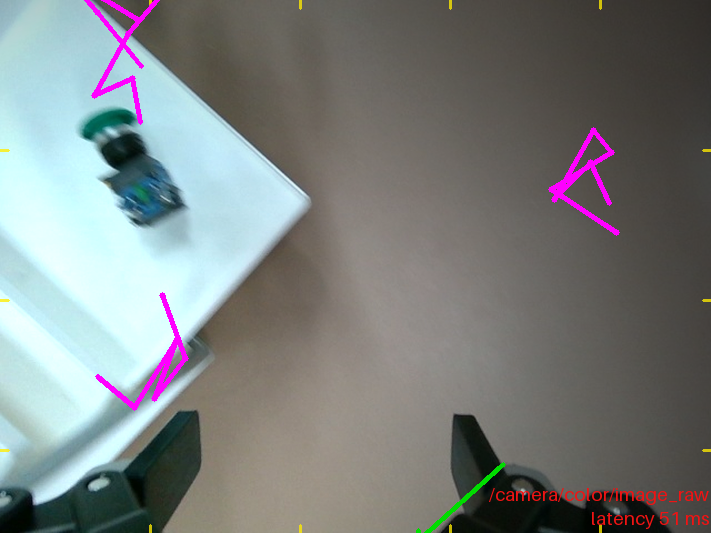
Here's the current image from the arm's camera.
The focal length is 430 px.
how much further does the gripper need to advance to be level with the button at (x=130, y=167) Around 15.3 cm
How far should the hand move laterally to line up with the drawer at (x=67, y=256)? 22.1 cm left
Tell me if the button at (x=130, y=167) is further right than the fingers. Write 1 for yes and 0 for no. 0
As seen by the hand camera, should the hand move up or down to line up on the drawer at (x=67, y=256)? Up
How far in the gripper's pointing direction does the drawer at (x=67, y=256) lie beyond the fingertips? Around 18.7 cm
